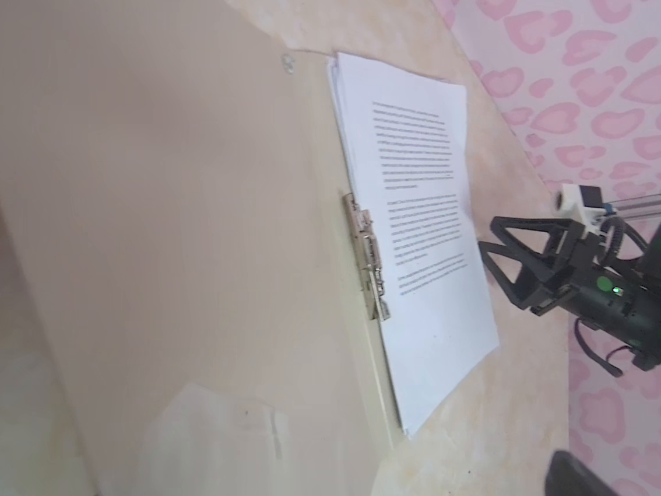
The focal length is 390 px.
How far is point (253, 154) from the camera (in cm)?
25.5
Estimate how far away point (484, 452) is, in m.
0.452
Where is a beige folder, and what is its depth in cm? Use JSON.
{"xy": [155, 126], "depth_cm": 21.1}
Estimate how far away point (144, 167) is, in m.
0.204
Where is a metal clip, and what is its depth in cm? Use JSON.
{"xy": [358, 216], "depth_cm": 32.5}
